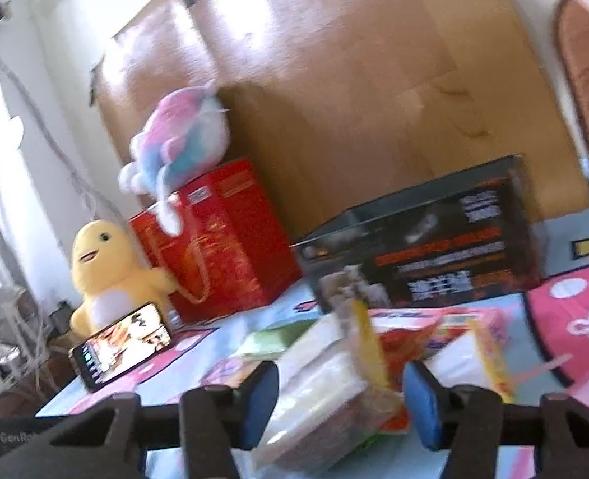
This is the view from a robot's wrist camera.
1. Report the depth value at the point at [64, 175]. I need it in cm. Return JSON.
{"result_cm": 84.2}
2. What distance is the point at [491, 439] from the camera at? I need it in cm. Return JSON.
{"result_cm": 6.4}
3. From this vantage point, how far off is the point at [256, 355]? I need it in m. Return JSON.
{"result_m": 0.300}
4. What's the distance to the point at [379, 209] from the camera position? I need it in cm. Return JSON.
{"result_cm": 44.3}
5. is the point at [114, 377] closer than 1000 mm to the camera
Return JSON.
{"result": true}
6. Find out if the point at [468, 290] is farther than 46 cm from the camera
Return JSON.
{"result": false}
